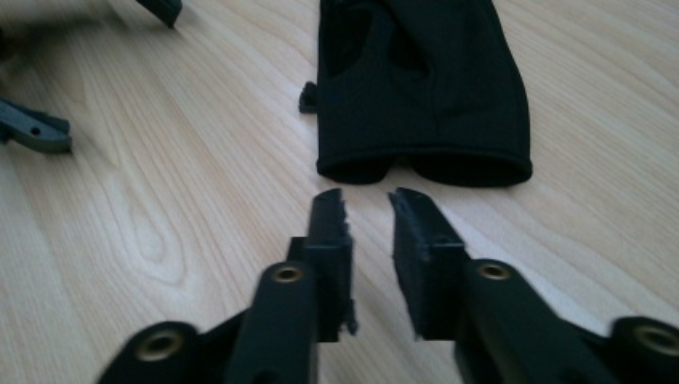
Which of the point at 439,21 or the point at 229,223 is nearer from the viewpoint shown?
the point at 229,223

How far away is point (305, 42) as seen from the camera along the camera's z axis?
195 millimetres

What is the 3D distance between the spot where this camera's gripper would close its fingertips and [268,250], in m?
0.05

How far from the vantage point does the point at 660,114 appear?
0.540ft

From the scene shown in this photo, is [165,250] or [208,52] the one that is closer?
[165,250]

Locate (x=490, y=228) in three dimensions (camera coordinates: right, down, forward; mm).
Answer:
(61, 15, 140)

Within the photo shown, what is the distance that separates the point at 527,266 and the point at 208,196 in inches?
5.21

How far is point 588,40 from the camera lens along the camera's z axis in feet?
0.62

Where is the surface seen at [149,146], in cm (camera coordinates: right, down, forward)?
(-9.0, -2.2, 16.5)

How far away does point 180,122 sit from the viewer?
0.560 ft

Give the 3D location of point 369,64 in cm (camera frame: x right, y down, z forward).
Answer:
(1.4, -5.9, 16.1)

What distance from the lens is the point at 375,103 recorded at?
0.15 meters

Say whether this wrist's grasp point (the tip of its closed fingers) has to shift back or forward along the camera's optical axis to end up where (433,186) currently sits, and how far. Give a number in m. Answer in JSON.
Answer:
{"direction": "forward", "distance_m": 0.037}

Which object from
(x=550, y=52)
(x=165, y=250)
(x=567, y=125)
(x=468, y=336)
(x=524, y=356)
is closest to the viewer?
(x=524, y=356)

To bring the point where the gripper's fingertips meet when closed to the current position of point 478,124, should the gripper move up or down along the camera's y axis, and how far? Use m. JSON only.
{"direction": "up", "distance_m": 0.034}

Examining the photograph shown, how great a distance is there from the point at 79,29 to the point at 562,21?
0.933 feet

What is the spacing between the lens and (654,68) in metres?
0.18

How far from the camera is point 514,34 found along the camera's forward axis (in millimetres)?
194

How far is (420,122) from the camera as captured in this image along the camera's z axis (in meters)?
0.14

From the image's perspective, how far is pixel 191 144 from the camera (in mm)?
164

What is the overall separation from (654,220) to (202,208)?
186 mm

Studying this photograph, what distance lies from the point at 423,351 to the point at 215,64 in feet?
0.56

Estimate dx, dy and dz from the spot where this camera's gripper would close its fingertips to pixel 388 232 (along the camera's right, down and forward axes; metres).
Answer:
(0.011, 0.010, 0.028)

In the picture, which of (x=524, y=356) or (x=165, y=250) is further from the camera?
(x=165, y=250)

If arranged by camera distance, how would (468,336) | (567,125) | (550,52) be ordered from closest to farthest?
1. (468,336)
2. (567,125)
3. (550,52)

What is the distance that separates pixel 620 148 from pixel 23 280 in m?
0.26

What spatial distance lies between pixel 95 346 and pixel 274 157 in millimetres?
98
